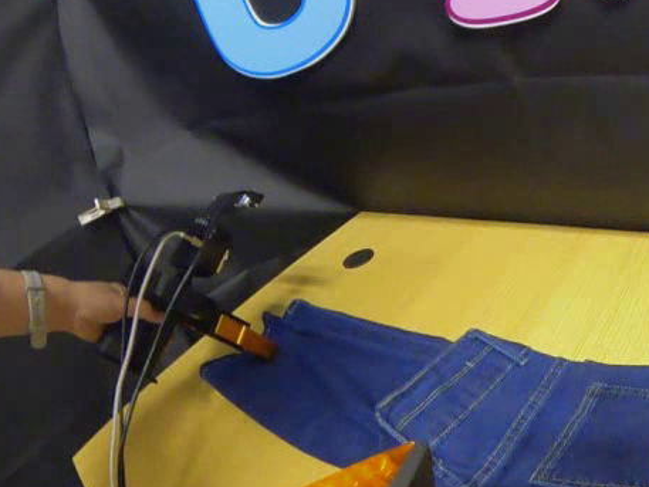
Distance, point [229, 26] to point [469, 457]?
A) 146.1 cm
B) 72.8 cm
B)
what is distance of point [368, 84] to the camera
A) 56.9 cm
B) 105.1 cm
A)
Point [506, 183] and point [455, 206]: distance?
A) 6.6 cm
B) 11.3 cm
B)
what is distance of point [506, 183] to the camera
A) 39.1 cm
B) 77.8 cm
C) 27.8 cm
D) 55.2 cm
D)
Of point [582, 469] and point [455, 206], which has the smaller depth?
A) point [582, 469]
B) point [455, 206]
A)
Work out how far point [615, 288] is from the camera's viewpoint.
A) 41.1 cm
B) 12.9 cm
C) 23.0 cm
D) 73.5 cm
A)
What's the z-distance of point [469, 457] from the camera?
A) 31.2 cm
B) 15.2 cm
A)
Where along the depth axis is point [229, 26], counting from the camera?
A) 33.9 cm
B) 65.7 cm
B)
